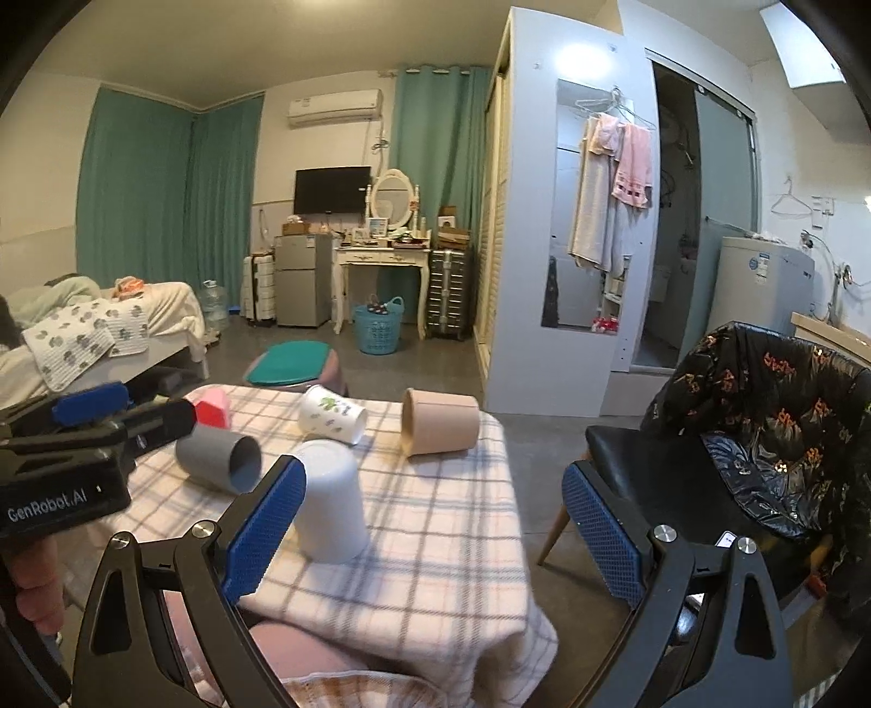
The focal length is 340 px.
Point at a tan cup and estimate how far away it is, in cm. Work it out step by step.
Location: (436, 421)
Edges: (439, 452), (442, 393)
Span in pixels = √((442 - 439)² + (452 - 393)²) = 59 px
Real span ≈ 7.4 cm
Distance from the camera = focal length · real span / span in pixels = 340 · 7.4 / 59 = 42.6 cm
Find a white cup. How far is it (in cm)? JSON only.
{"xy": [333, 416], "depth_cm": 42.2}
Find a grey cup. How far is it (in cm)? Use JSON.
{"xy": [219, 458], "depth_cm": 29.7}
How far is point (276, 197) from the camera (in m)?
2.688
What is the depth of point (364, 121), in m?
2.397
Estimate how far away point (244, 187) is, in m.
2.676
